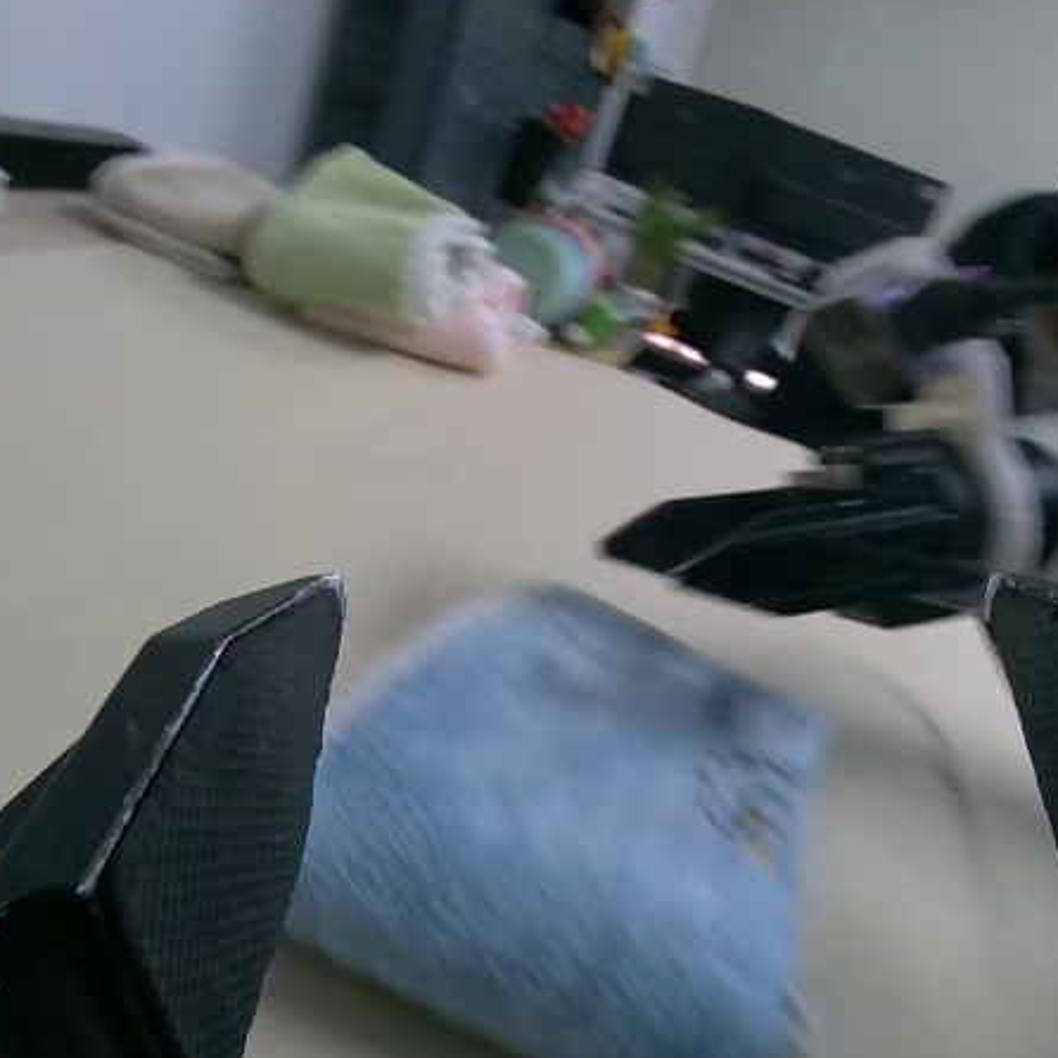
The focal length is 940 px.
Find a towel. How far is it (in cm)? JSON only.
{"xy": [556, 843], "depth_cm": 19.0}
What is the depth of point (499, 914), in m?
0.174
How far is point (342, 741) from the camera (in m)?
0.199
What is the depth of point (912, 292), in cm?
29.6
